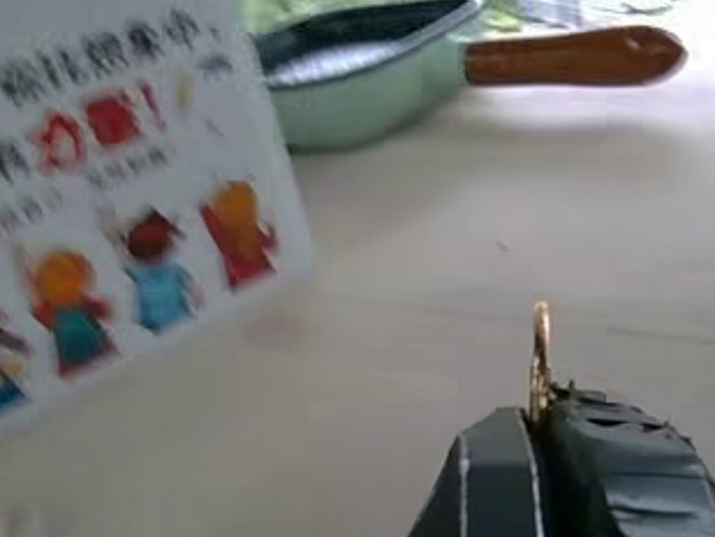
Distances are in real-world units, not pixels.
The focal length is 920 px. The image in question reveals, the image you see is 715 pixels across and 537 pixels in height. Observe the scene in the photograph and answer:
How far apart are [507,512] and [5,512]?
0.25m

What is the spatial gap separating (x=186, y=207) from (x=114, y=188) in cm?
2.6

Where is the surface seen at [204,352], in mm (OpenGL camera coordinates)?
(-57, -32, -350)

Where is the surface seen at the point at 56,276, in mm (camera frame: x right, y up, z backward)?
(-100, -3, -316)

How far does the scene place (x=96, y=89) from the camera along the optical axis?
31.5cm

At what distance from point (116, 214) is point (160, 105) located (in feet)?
0.13

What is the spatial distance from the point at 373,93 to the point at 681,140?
16.2 centimetres

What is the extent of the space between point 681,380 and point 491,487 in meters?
0.20

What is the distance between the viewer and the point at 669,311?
292 mm

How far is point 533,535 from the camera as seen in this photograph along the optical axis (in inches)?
2.63

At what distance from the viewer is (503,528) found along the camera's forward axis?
6.8 cm

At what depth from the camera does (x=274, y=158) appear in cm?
35.5

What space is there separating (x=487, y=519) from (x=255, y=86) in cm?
29.3

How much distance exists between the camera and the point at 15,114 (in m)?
0.30

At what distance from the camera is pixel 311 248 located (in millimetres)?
409

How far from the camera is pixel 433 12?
54.1 centimetres

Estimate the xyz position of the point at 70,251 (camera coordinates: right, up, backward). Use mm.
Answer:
(-95, 5, -317)

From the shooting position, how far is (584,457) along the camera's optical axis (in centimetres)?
7.6
